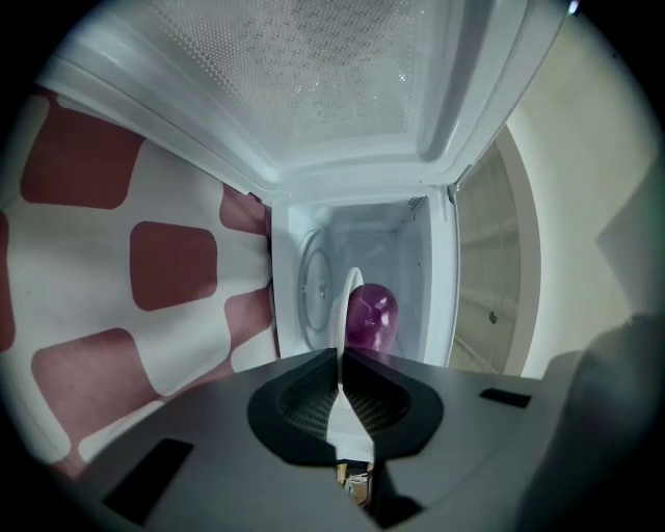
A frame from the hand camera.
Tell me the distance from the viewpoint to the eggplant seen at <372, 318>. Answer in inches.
4.2 in.
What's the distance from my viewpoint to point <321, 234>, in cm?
31.1 cm.
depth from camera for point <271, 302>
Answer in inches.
9.0 in.
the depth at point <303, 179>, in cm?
14.6 cm.
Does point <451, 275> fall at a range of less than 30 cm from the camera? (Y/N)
Y.
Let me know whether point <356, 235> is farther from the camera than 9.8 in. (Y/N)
Y.
